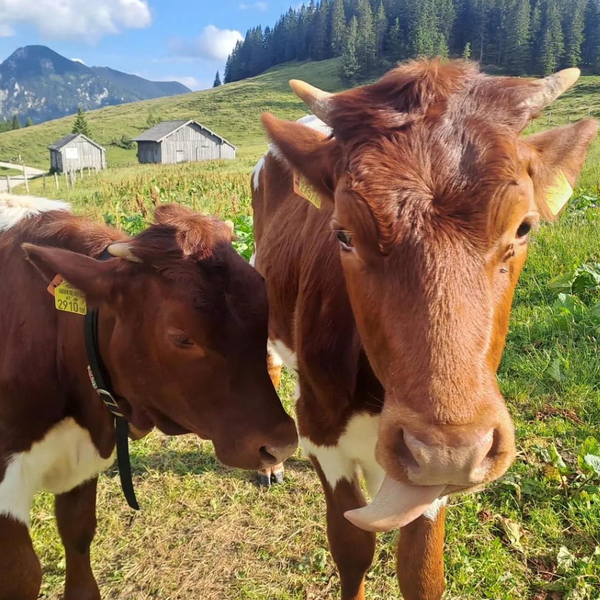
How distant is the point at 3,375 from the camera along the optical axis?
2.43 meters

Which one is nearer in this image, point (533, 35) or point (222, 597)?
point (222, 597)

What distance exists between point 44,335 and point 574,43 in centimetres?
8837

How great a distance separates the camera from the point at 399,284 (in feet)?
5.13

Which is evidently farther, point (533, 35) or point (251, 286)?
point (533, 35)

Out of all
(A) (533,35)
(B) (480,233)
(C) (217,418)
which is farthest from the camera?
(A) (533,35)

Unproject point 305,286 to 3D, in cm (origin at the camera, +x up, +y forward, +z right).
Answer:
(7, 269, 3)

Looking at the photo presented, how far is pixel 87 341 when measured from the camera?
2.25 m

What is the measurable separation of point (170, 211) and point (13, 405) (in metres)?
1.19

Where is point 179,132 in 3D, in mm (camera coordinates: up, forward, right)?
(20000, 60099, -14427)

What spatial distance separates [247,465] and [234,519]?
6.22ft

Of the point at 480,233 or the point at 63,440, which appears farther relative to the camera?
the point at 63,440

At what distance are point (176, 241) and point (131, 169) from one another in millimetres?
42014

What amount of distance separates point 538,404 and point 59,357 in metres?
3.82

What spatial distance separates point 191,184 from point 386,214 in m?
16.2

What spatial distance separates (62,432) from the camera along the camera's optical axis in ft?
8.35

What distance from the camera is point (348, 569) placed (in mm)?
2820

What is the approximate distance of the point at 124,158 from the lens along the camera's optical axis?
6980 cm

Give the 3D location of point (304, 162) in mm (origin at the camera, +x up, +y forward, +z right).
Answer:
(571, 2102, 20)

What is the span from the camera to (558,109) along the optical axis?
4659 cm

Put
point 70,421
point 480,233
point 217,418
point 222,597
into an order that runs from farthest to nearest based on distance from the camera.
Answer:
point 222,597, point 70,421, point 217,418, point 480,233

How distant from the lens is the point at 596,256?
6.31 meters

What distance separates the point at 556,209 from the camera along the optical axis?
2088mm
